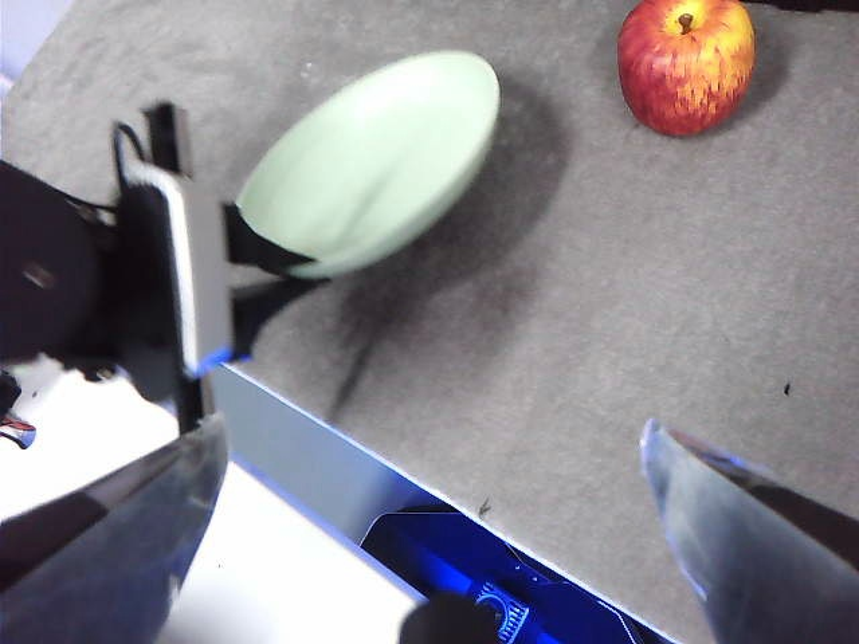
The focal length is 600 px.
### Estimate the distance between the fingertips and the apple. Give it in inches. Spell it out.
Eleven inches.

